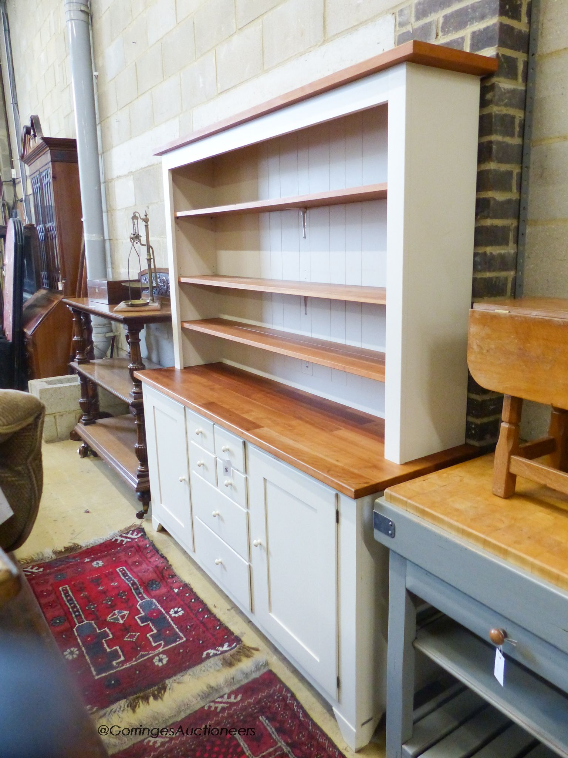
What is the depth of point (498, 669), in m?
1.168
